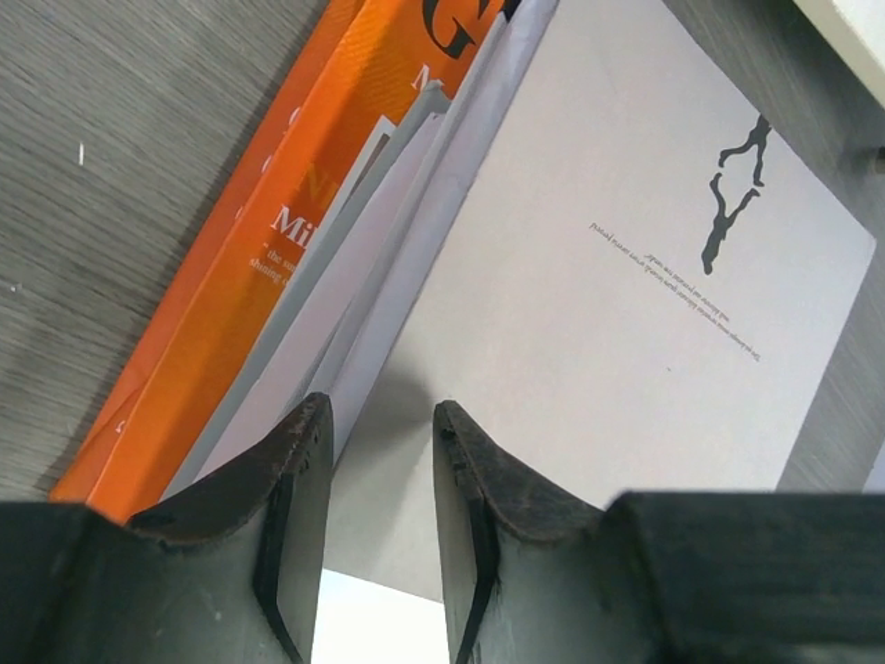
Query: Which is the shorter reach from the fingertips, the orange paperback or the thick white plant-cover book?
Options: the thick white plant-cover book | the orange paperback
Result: the thick white plant-cover book
